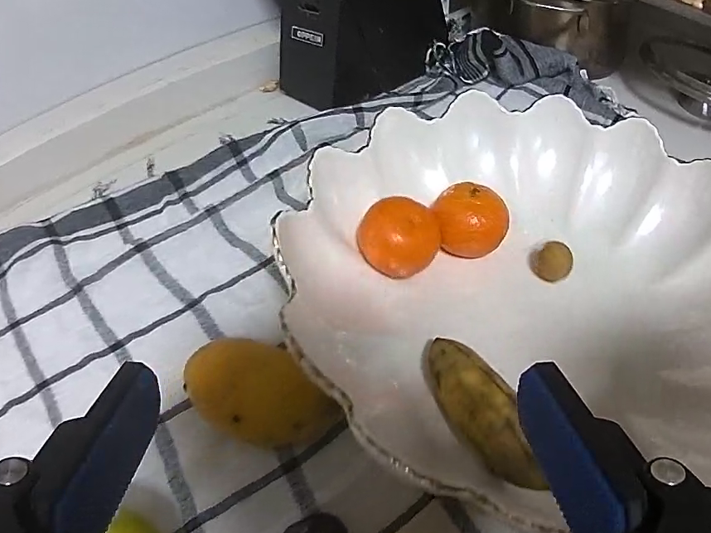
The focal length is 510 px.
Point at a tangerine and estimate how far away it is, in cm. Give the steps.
Position in the image: (396, 233)
Opposite edges: (363, 216), (434, 257)
Size in pixels = √((434 - 363)² + (257 - 216)²) = 82 px
Physical size ≈ 4.6 cm
Depth = focal length · physical size / size in pixels = 510 · 4.6 / 82 = 28.6 cm
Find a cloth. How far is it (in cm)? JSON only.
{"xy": [23, 331], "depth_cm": 28.7}
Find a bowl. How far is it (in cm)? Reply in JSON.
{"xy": [668, 319], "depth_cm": 25.4}
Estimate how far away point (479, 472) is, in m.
0.184
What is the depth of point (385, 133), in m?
0.316
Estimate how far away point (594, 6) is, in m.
0.437
